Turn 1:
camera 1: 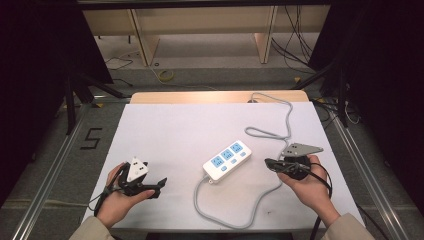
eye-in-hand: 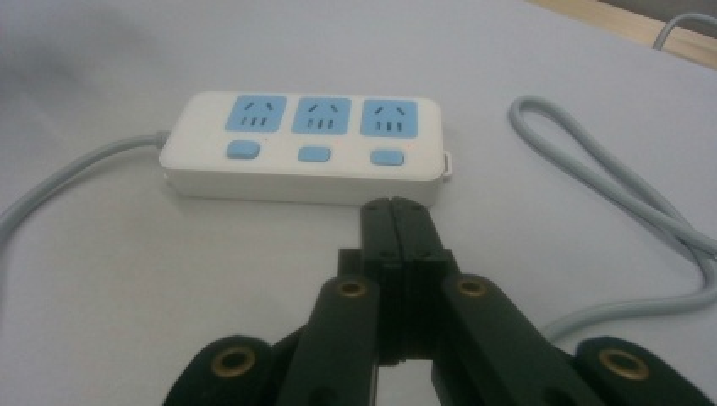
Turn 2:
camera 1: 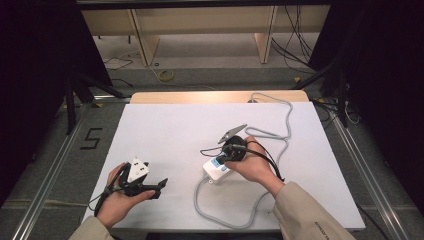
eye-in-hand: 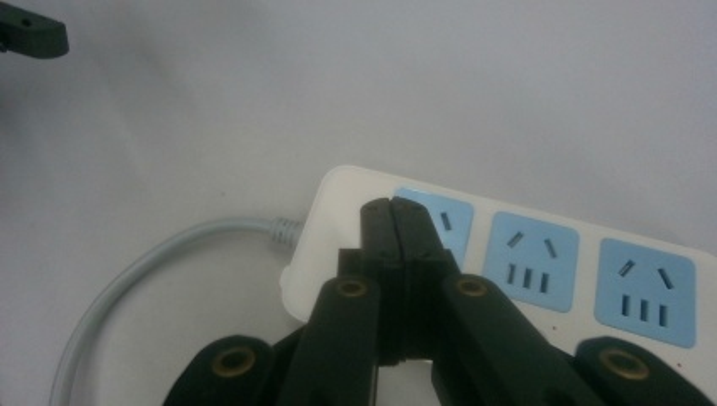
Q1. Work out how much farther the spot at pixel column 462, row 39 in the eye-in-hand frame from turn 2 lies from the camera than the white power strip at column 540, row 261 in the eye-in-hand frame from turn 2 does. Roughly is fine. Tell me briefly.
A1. Just about 8 cm.

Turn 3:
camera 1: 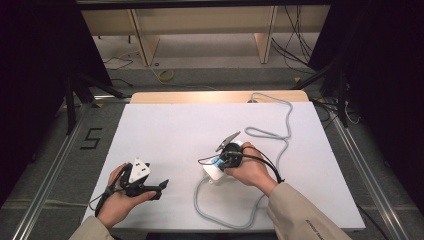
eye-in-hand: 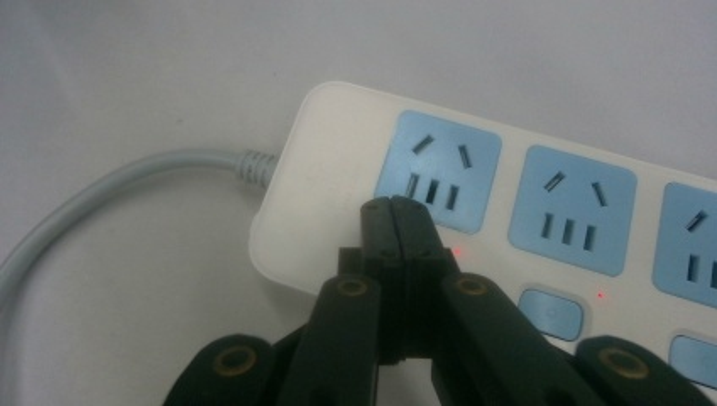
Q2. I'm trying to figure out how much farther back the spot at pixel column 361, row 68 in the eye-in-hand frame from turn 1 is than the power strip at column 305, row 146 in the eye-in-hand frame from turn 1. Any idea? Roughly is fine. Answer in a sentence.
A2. The spot at pixel column 361, row 68 in the eye-in-hand frame from turn 1 is farther by 9 cm.

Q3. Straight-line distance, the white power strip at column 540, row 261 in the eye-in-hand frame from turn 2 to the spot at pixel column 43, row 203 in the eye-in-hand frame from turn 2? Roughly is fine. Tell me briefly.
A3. Close to 26 cm.

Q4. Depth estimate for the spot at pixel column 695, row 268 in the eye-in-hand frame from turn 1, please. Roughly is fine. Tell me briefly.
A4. Roughly 20 cm from the viewpoint.

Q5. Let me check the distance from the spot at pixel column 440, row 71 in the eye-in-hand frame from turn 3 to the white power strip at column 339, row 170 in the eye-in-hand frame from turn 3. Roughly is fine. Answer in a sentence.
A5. My estimate is 7 cm.

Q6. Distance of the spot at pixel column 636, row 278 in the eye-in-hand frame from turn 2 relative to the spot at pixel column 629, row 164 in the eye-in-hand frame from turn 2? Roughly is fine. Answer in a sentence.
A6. It's about 7 cm.

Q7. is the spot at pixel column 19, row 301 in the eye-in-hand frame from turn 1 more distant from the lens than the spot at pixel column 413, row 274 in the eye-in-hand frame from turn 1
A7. yes

